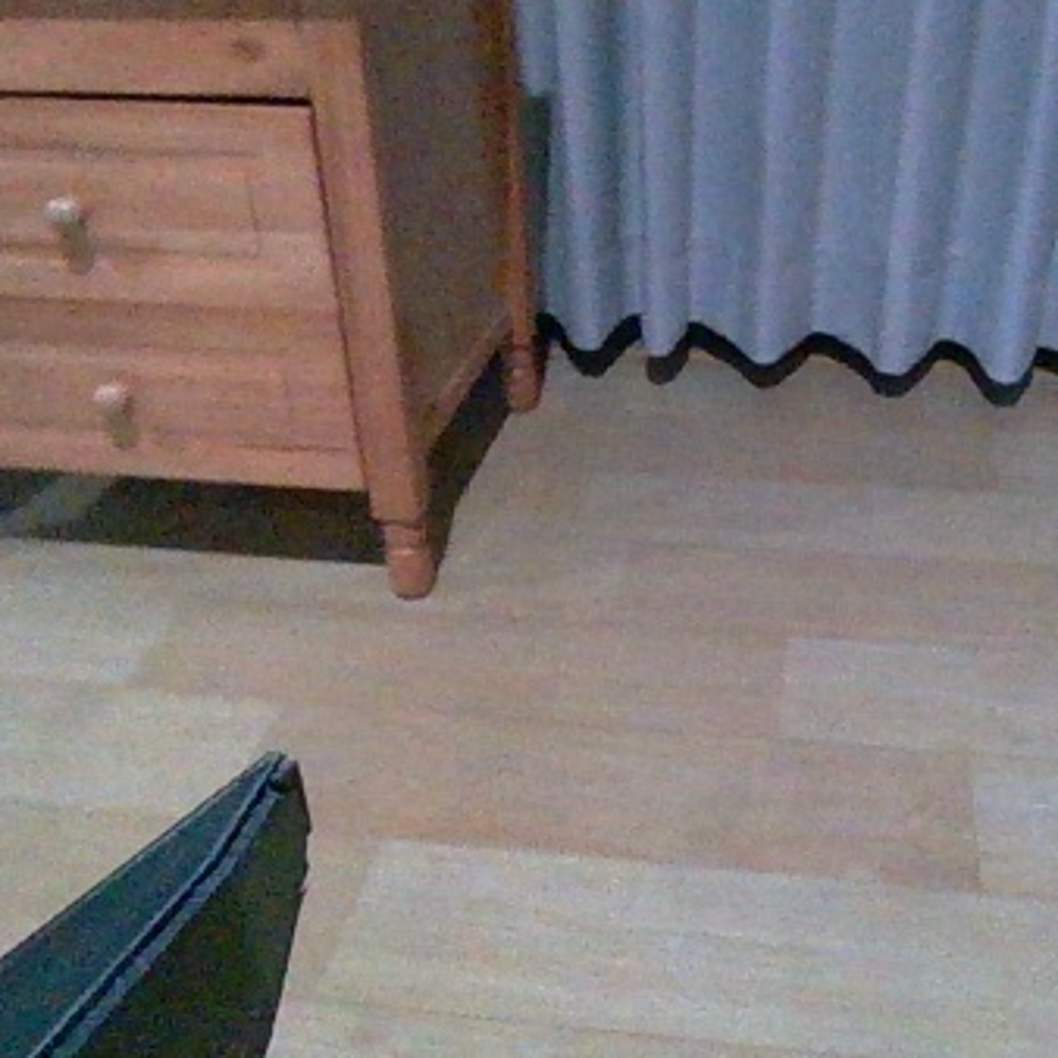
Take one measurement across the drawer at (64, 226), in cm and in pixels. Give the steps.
Physical size ≈ 13.9 cm
Edge pixels: (62, 298), (69, 101)
Size in pixels = √((69 − 62)² + (298 − 101)²) = 197 px
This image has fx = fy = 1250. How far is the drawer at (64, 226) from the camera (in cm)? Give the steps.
Distance from the camera = focal length × physical size / size in pixels = 1250 × 13.9 / 197 = 88.2 cm
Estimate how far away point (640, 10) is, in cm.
113.9
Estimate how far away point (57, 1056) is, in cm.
6.9
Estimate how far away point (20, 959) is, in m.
0.08
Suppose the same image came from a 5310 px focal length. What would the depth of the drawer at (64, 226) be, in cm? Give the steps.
Distance from the camera = focal length × physical size / size in pixels = 5310 × 13.9 / 197 = 374.7 cm
